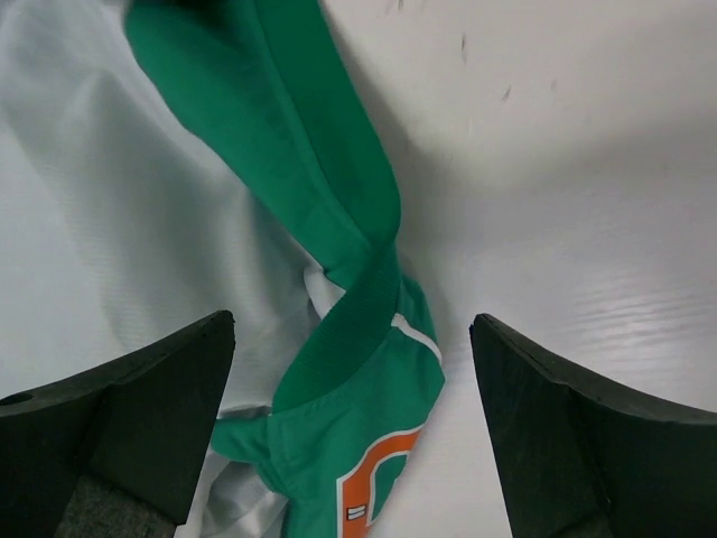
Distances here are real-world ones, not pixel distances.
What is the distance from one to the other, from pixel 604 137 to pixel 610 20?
4.8cm

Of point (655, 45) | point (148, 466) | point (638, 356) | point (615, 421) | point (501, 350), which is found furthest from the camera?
point (638, 356)

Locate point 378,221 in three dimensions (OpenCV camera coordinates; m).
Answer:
(0.004, -0.020, 0.197)

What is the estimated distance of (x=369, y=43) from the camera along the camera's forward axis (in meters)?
0.21

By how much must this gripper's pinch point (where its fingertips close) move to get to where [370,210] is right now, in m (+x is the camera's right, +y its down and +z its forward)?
(0.007, -0.044, 0.048)

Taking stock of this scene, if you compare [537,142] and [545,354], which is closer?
[545,354]

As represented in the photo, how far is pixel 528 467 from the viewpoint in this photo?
96mm

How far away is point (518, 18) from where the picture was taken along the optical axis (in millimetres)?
193

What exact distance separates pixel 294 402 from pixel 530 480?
0.12 meters

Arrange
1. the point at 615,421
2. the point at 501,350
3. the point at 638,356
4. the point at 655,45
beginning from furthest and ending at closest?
the point at 638,356 > the point at 655,45 > the point at 501,350 > the point at 615,421

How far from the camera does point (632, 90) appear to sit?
18.9cm

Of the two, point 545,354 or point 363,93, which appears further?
point 363,93

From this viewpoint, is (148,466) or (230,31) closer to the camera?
(148,466)

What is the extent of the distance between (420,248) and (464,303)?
0.122ft

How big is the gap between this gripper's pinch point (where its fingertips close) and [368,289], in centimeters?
4.1

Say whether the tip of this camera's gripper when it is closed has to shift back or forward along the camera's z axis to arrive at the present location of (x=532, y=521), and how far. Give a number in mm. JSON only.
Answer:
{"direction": "back", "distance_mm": 55}

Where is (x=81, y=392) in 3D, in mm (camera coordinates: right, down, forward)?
(-52, 23, 79)

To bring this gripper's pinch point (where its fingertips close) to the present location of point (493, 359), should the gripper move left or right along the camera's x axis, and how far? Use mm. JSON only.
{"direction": "right", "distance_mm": 41}

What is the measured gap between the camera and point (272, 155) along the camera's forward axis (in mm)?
195

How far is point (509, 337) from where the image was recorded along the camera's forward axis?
4.58 inches

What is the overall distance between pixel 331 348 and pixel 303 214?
0.203ft

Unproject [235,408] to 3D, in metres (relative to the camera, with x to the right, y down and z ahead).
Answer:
(-0.062, 0.067, 0.205)

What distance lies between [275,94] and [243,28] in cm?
3.1

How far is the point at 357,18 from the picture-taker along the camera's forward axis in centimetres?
21.0

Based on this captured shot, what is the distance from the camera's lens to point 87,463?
73 mm

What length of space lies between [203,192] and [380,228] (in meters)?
0.10

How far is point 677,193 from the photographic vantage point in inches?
7.63
